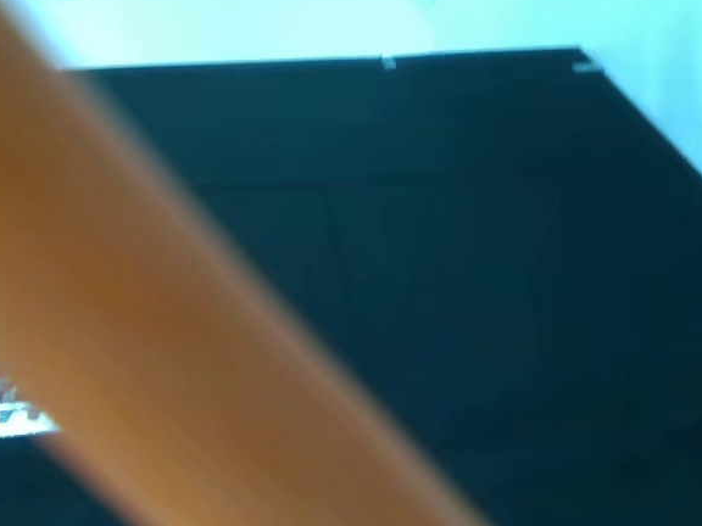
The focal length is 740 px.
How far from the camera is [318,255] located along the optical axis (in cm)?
81.4

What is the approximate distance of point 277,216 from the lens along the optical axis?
0.86 m

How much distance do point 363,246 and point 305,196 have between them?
115 mm

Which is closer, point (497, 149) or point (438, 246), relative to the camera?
point (438, 246)

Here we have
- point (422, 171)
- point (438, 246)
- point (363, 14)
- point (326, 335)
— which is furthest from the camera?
point (363, 14)

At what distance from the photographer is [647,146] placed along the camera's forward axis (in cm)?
103.0

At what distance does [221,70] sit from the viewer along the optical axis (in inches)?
44.91

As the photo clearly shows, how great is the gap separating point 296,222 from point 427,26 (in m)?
1.04

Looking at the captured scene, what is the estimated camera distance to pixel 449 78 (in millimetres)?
1160

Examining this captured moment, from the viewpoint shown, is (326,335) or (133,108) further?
(133,108)

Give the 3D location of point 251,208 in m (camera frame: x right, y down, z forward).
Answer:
(-0.116, -0.064, 0.872)

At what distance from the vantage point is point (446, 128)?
1.04 meters

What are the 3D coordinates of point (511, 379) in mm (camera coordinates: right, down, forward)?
(148, 108, 690)

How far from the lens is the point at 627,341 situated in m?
0.74

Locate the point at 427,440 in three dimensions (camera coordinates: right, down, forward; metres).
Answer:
(0.065, 0.151, 0.633)

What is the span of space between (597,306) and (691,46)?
0.46m

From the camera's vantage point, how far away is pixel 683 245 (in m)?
0.86

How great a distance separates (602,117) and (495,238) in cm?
36.1

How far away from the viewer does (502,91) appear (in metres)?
1.13

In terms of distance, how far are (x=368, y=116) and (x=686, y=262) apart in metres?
0.46

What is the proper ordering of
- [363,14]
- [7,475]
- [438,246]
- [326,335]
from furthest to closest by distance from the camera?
[363,14] > [438,246] > [326,335] > [7,475]

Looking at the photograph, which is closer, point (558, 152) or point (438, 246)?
point (438, 246)

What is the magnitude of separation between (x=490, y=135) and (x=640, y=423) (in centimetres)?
49.4
